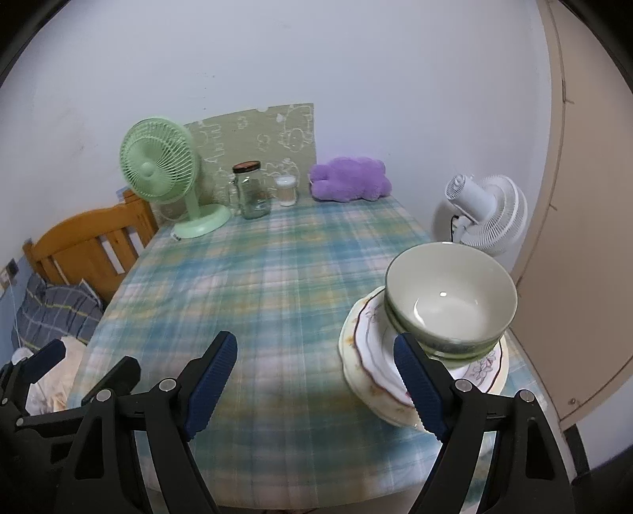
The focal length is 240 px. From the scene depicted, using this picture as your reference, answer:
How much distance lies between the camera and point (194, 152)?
1.394 feet

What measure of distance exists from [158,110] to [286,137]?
15.77 inches

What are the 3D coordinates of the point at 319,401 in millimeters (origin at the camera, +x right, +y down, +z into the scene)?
(5, 145, 242)

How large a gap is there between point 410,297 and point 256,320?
0.719 ft

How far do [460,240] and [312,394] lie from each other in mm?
698

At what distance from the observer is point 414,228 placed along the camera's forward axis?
52.1cm

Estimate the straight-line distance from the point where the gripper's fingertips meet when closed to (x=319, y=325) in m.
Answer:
0.204

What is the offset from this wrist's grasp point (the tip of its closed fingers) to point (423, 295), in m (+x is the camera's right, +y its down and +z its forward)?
(0.108, -0.012, 0.097)

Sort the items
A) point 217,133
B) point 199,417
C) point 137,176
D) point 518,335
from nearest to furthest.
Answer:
point 199,417, point 137,176, point 217,133, point 518,335

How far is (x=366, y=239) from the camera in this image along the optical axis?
1.622ft

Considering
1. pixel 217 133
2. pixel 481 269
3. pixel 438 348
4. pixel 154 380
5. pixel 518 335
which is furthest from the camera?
pixel 518 335

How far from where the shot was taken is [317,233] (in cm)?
52.4

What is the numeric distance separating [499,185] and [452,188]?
17.7 cm

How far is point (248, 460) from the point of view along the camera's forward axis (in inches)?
7.35

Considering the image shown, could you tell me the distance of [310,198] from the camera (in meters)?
0.688

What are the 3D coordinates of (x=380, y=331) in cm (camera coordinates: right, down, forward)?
(7.8, 7.2, 27.4)

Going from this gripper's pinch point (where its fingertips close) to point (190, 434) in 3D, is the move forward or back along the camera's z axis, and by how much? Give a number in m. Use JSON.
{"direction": "back", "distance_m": 0.071}

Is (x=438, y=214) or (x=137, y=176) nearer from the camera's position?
(x=137, y=176)

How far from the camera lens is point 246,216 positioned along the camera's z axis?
60.4 centimetres

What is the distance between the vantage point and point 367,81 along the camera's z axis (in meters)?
0.519

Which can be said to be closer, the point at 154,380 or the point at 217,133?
the point at 154,380

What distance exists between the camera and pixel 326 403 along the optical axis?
240mm

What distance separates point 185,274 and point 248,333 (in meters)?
0.220

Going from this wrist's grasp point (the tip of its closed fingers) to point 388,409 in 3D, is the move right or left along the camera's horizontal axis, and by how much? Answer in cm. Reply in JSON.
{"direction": "right", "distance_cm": 6.7}

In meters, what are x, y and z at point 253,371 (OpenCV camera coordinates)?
(-0.076, 0.124, 0.276)

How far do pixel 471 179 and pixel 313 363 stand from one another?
669 mm

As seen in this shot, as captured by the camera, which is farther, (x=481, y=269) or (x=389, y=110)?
(x=389, y=110)
